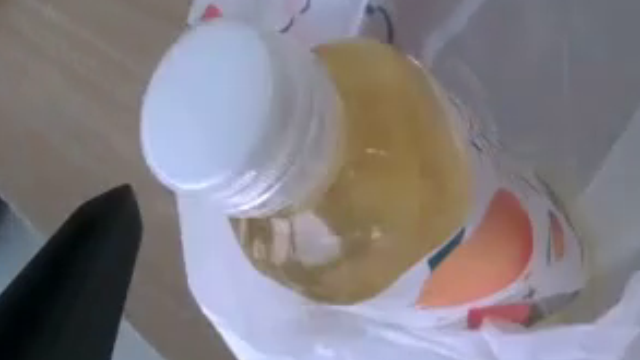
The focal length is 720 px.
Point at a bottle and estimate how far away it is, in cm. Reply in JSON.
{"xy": [394, 221], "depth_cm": 16.8}
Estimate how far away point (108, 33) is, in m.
0.46
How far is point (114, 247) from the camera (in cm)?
11.2
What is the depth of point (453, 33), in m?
0.32
